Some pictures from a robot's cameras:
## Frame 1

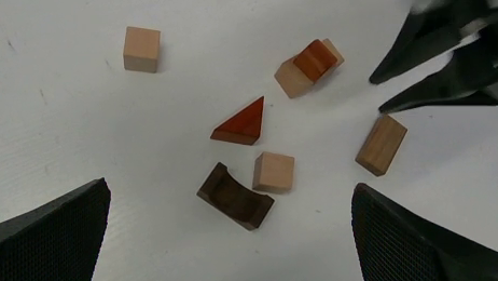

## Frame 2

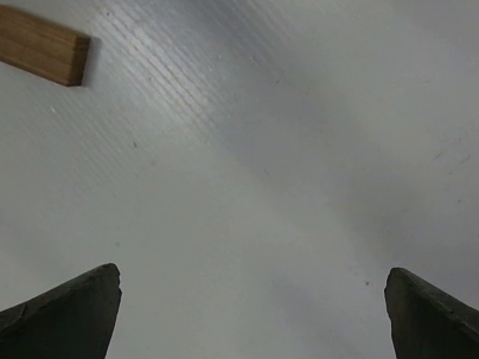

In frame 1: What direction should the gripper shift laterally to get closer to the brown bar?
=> Right.
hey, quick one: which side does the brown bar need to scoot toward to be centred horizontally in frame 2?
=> Right.
